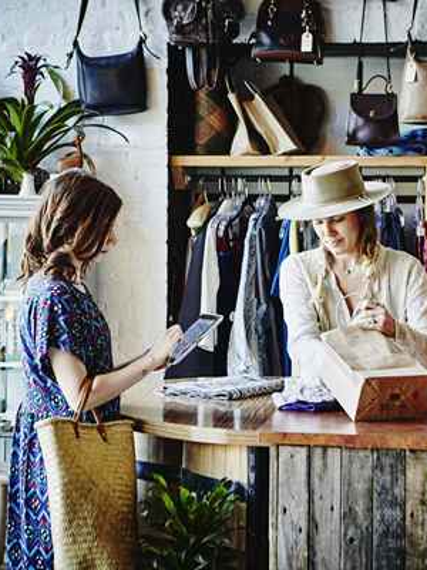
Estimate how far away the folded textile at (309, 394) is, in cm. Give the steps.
Edges: (272, 398), (336, 400)
Physical size ≈ 20.3 cm
Size in the image = √((336 − 272)² + (400 − 398)²) = 64 px
Focal length ≈ 960 px
Distance from the camera = focal length × physical size ÷ size in the image = 960 × 20.3 ÷ 64 = 304.5 cm
